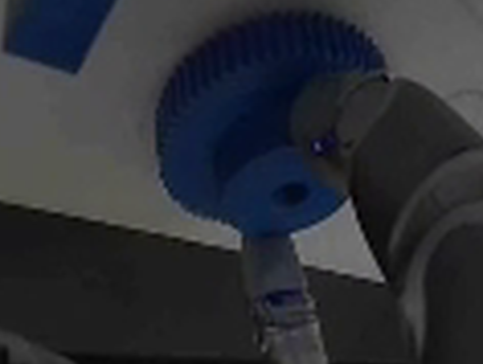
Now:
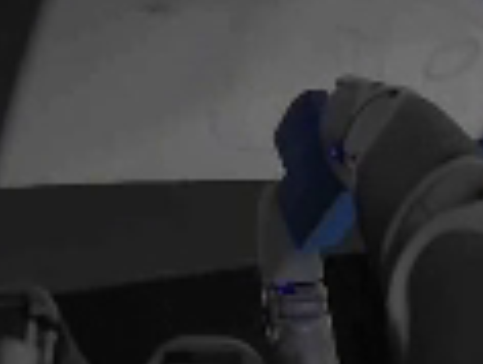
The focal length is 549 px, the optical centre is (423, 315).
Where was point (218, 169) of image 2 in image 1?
[155, 214]
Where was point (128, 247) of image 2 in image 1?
[45, 299]
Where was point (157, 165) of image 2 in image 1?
[73, 188]
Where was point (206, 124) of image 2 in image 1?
[138, 142]
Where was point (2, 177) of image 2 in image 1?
out of view
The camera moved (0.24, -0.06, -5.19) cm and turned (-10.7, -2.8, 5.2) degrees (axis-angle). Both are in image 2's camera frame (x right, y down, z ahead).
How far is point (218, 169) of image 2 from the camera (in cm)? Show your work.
Same point in image 1: (155, 214)
Lens distortion: too large to triangulate
Estimated depth: about 20.7 cm
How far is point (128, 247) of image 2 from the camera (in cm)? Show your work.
Same point in image 1: (45, 299)
Lens distortion: too large to triangulate
Estimated depth: about 23.3 cm
